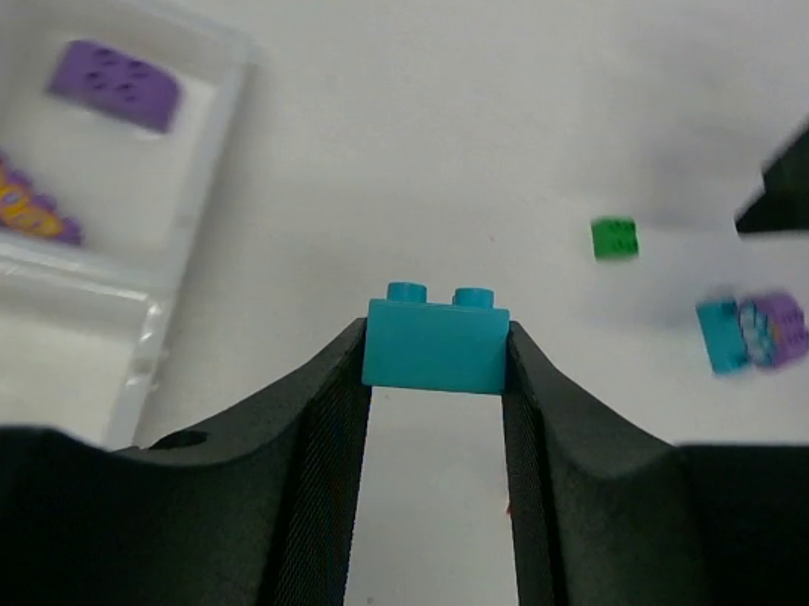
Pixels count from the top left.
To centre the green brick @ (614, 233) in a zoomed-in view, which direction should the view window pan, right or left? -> Right.
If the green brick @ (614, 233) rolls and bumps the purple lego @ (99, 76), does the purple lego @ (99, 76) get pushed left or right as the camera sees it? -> Left.
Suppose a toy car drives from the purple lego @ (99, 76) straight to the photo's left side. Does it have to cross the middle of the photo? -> No.
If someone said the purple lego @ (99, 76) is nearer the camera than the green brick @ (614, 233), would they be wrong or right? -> Right.
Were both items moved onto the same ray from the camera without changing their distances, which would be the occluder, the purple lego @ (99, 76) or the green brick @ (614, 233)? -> The purple lego.
